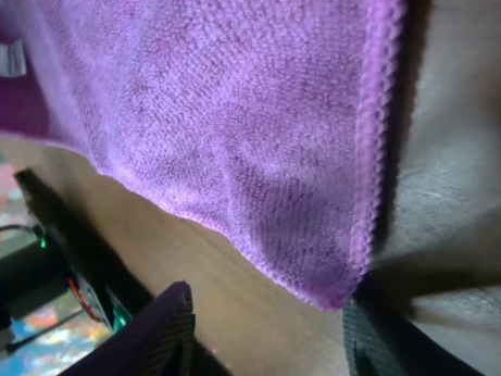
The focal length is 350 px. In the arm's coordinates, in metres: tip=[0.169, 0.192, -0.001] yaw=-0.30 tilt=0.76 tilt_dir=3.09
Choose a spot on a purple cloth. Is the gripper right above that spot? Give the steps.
Purple cloth: at (212, 87)
Going straight down, the gripper lands at: (286, 289)
Offset right in the image ≈ -0.034 m
Offset up in the image ≈ 0.049 m
Image right, in the arm's axes = (cos(yaw), sin(yaw)) = (cos(-0.30), sin(-0.30)) = (0.955, -0.296)
Image up, in the arm's axes = (-sin(yaw), cos(yaw)) = (0.296, 0.955)
Move = offset right × image right + offset up × image up = -0.034 × (0.955, -0.296) + 0.049 × (0.296, 0.955) = (-0.018, 0.057) m
New position = tip + move = (0.169, 0.192) + (-0.018, 0.057) = (0.151, 0.249) m
Length of the move = √((-0.018)² + 0.057²) = 0.060 m
Lined up (within 0.02 m)? 0.060 ≥ 0.02, so no
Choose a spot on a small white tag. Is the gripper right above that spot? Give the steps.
Small white tag: at (0, 55)
Going straight down, the gripper lands at: (286, 289)
Offset right in the image ≈ -0.227 m
Offset up in the image ≈ 0.025 m
Image right, in the arm's axes = (cos(yaw), sin(yaw)) = (cos(-0.30), sin(-0.30)) = (0.955, -0.296)
Image up, in the arm's axes = (-sin(yaw), cos(yaw)) = (0.296, 0.955)
Move = offset right × image right + offset up × image up = -0.227 × (0.955, -0.296) + 0.025 × (0.296, 0.955) = (-0.209, 0.091) m
New position = tip + move = (0.169, 0.192) + (-0.209, 0.091) = (-0.040, 0.283) m
Length of the move = √((-0.209)² + 0.091²) = 0.228 m
Lined up (within 0.02 m)? 0.228 ≥ 0.02, so no
